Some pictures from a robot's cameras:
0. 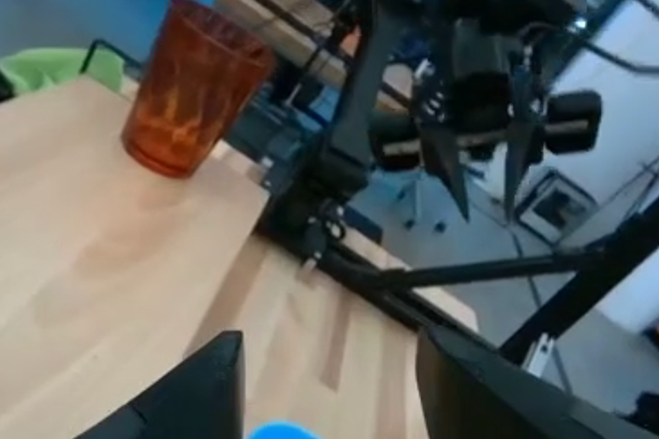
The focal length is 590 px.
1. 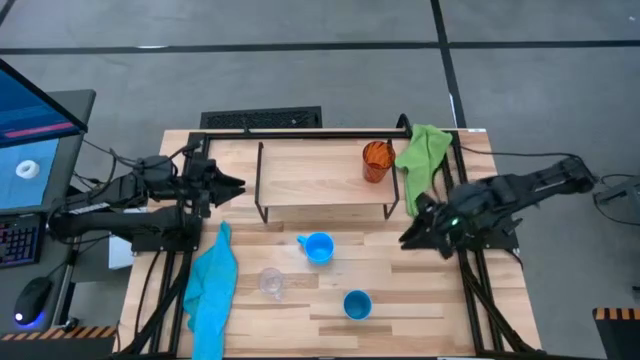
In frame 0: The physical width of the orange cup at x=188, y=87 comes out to 0.071 m.
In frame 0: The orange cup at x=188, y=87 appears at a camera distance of 0.417 m.
